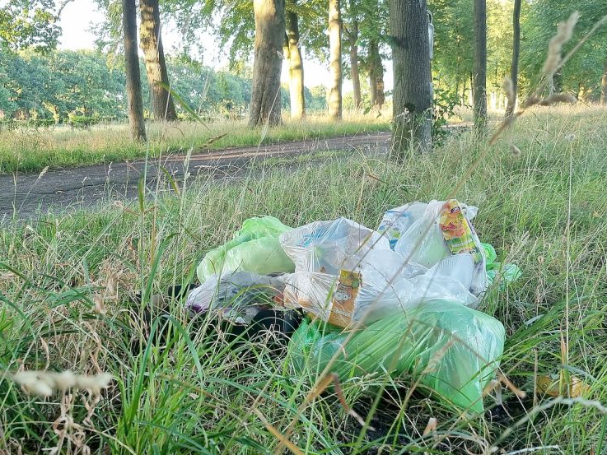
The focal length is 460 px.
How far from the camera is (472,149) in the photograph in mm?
4094

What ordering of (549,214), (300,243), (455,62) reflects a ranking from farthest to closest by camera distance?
(455,62)
(549,214)
(300,243)

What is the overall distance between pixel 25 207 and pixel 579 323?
158 inches

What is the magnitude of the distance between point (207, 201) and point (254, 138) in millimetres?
6652

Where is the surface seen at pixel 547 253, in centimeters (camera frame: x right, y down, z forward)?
(114, 12, 213)

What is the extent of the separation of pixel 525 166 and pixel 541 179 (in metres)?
0.42

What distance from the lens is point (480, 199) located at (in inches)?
115

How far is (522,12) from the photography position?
28681mm

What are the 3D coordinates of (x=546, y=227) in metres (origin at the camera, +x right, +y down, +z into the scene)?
(1.38, 0.00, 2.59)

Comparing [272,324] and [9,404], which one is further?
[272,324]

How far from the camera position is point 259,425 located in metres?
0.99

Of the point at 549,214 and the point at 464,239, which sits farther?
the point at 549,214

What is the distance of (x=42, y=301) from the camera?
3.91 feet

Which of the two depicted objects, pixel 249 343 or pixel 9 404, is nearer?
pixel 9 404

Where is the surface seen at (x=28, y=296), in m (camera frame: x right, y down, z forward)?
(-0.78, 0.20, 1.35)

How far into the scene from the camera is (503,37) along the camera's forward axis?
3183 centimetres

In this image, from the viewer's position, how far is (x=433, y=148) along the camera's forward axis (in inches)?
186

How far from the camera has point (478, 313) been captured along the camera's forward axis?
1493 mm

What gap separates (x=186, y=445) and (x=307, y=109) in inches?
754

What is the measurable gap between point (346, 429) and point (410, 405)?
214 mm

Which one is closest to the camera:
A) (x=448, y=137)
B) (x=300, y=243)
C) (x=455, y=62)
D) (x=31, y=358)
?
(x=31, y=358)

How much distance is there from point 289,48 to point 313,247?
16.0 meters

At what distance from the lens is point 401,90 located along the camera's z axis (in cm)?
477
